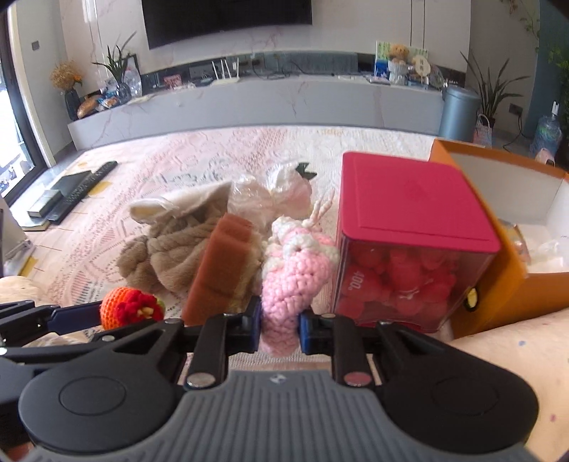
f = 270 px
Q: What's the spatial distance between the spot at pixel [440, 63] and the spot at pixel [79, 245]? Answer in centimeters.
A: 224.0 centimeters
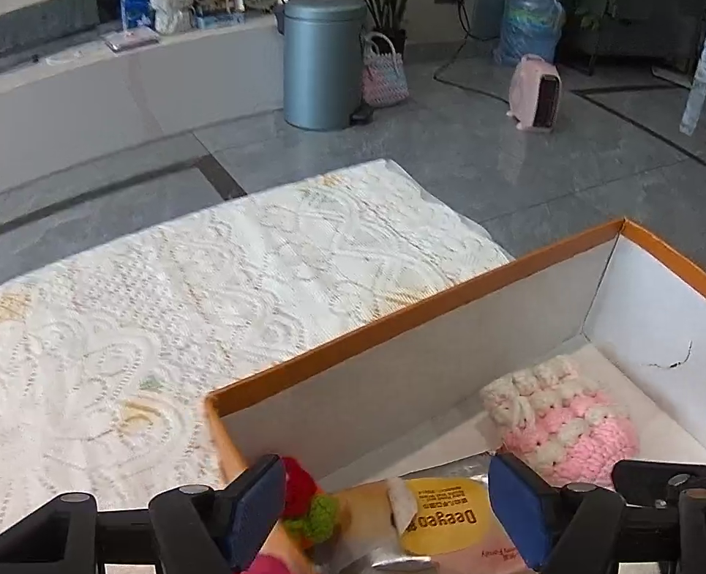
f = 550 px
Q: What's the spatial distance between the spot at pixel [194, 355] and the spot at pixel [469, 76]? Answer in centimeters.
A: 209.8 centimeters
